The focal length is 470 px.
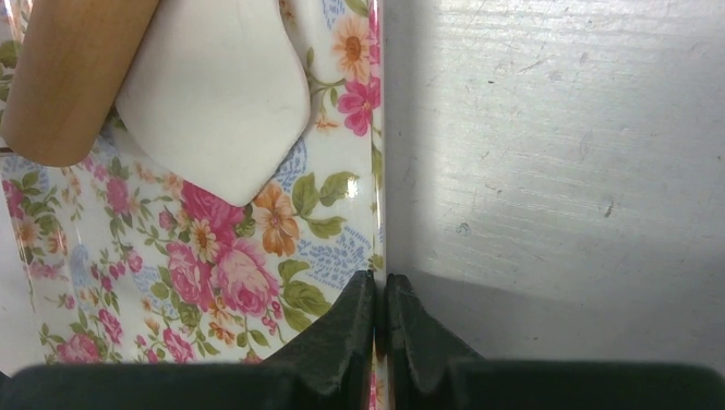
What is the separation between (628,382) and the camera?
0.102 feet

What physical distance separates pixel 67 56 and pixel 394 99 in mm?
108

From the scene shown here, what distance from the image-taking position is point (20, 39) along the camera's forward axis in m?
0.221

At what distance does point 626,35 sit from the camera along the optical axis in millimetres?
103

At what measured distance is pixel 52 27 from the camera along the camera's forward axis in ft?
0.506

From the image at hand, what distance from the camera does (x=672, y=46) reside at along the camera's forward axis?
9.9 cm

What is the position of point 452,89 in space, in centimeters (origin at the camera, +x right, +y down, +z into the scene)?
(2.4, -3.1, 12.6)

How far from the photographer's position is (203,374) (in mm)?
33

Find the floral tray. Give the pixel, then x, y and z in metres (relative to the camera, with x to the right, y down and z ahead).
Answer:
[215,268], at (-0.057, 0.025, 0.188)

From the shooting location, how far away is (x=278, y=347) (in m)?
0.181

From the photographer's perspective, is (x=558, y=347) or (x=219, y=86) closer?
(x=558, y=347)

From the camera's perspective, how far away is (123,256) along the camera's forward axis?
0.219 m

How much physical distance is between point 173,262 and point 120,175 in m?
0.044

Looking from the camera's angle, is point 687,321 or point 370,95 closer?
point 687,321

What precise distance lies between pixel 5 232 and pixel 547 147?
312mm

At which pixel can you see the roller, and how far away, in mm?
(84, 51), 158 mm

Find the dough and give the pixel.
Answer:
(220, 74)

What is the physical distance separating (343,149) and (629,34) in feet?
0.264

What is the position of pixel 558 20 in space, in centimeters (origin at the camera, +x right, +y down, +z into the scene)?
(4.6, -4.3, 10.9)
